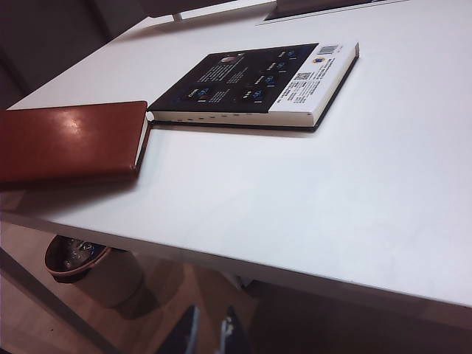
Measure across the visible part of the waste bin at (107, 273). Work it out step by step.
True size ≈ 31.7 cm
Edges: (45, 261), (139, 285)
Size in pixels = sqrt((139 - 45)^2 + (285 - 261)^2) = 97 px
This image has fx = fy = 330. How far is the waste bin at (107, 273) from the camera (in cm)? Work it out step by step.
Distance = focal length * true size / size in pixels = 330 * 31.7 / 97 = 107.8 cm
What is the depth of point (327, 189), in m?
0.28
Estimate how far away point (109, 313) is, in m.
1.19
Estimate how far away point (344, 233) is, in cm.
24.3
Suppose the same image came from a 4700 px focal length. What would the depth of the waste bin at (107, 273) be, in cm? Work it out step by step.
Distance = focal length * true size / size in pixels = 4700 * 31.7 / 97 = 1536.0 cm
